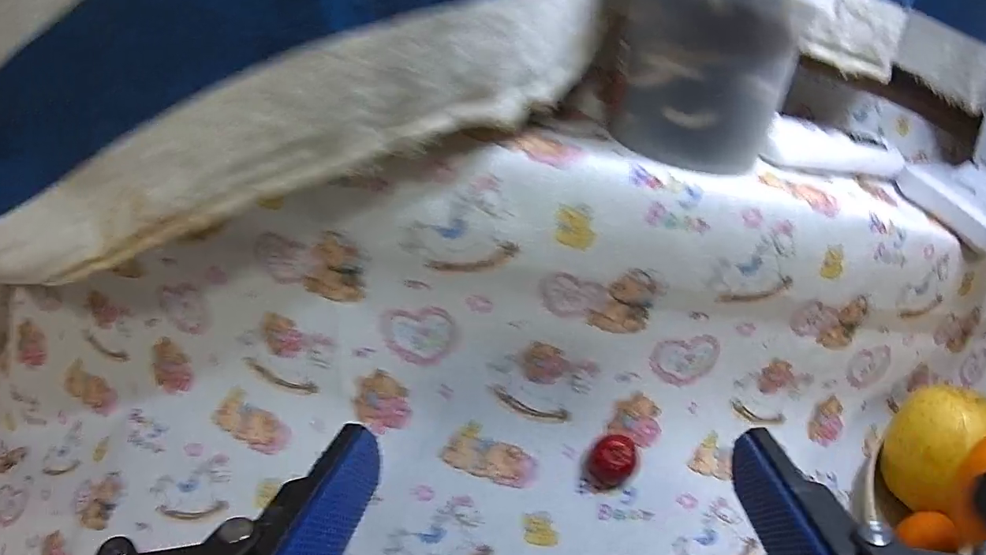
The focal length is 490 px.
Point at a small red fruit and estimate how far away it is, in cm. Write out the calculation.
Position in the image: (610, 457)
Edge pixels: (584, 461), (637, 461)
Apparent size = 637 - 584 = 53 px
Real size ~ 2.6 cm
Distance = focal length * real size / apparent size = 490 * 2.6 / 53 = 24.0 cm
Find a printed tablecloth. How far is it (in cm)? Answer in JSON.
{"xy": [476, 323], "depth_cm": 22.3}
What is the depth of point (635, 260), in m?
0.20
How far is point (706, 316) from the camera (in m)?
0.23
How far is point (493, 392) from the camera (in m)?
0.24
